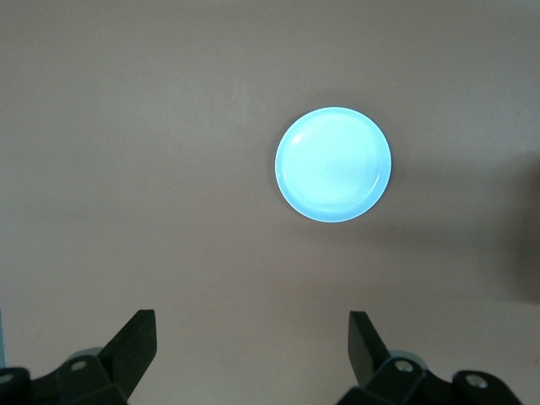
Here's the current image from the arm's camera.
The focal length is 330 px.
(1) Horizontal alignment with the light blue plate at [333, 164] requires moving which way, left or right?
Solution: Pretty sure it's right.
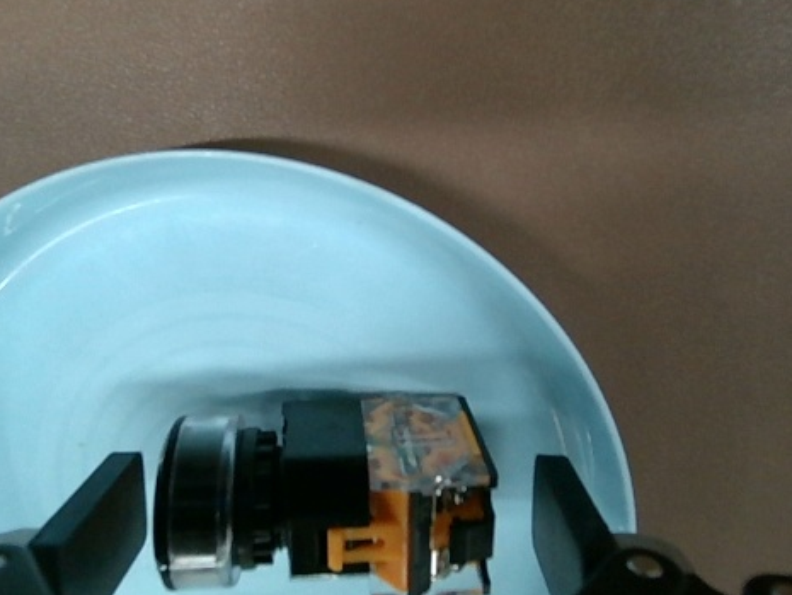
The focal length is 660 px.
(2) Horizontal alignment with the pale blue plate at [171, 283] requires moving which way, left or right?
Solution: Pretty sure it's left.
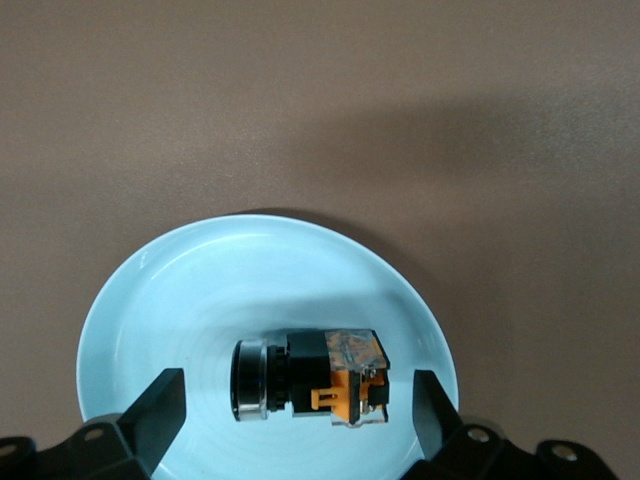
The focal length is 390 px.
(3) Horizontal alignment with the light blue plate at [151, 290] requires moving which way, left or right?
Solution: Pretty sure it's left.
